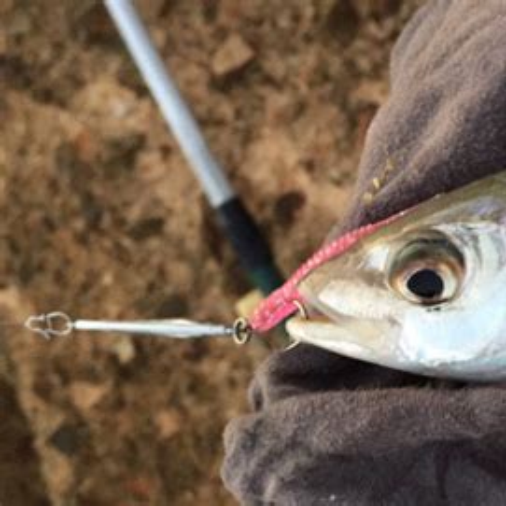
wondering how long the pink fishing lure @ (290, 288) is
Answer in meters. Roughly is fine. approx. 0.04 m
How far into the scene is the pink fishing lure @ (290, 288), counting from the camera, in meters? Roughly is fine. approx. 0.37 m
